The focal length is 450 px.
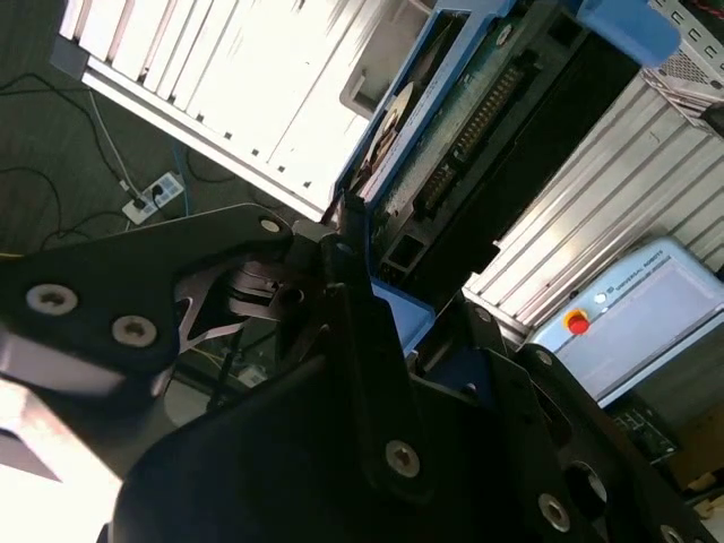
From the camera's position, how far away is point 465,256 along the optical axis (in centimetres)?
13.0

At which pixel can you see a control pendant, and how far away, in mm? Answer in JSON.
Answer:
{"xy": [634, 307], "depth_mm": 679}

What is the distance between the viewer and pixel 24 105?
4.461 feet

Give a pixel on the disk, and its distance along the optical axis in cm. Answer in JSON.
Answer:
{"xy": [453, 141], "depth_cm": 12.0}

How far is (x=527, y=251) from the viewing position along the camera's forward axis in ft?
2.205

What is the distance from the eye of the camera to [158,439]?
6.9 cm

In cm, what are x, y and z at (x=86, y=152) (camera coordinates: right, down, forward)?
(-88.5, -37.4, 143.3)

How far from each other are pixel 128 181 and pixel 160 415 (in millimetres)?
1625

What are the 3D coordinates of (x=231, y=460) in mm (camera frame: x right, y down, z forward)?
(-18, 27, 62)

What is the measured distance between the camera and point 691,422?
82.43 inches

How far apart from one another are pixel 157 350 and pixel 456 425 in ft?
0.187

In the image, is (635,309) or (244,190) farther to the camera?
(244,190)

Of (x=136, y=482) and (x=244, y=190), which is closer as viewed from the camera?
(x=136, y=482)

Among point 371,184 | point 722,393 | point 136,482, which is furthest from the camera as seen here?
point 722,393

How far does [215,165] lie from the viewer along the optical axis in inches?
57.46

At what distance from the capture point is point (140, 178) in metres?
1.480

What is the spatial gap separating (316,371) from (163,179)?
61.37 inches

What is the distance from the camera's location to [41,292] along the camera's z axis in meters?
0.069

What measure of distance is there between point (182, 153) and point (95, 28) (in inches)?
37.78
